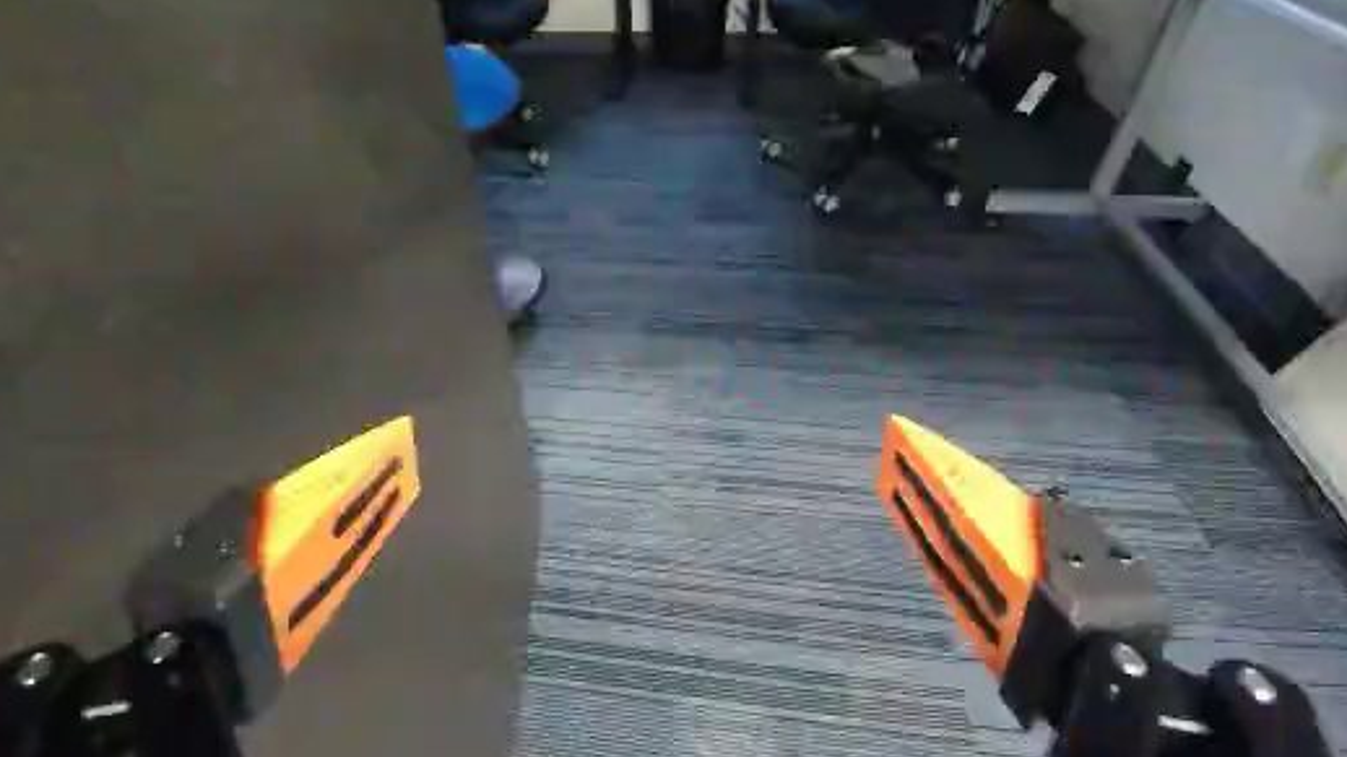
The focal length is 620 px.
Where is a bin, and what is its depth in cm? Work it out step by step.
Position in the image: (690, 11)
Edge pixels: (651, 15), (726, 15)
Apparent size = 726 - 651 = 75 px
Actual size ≈ 31.6 cm
Distance = focal length * actual size / apparent size = 620 * 31.6 / 75 = 261.2 cm
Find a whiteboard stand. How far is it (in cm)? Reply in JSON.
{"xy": [1200, 308], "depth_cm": 126.9}
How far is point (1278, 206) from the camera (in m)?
1.386
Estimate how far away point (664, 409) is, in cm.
125.2
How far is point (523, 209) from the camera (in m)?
1.856
